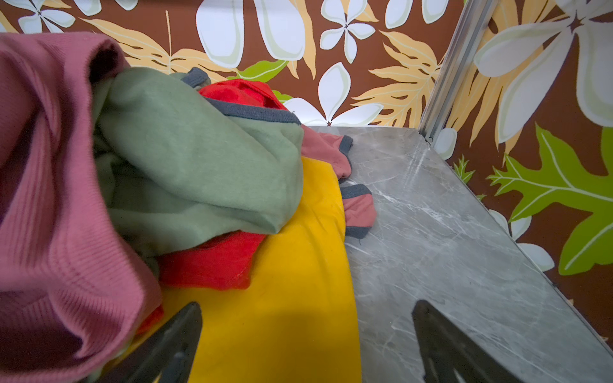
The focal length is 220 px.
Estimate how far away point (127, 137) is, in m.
0.135
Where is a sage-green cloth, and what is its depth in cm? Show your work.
Position in the image: (201, 173)
Opposite edges: (187, 85), (216, 235)
Span in the image = sqrt((216 - 187)**2 + (235 - 85)**2) = 153 px
Physical span ~ 10.0 cm
Depth = focal length * physical span / span in the image = 220 * 10.0 / 153 = 14.4 cm
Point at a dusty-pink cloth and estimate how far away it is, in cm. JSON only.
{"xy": [79, 290], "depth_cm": 8.7}
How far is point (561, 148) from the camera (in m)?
0.256
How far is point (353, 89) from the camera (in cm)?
44.0
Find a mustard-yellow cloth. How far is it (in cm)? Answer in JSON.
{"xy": [279, 330], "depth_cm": 14.9}
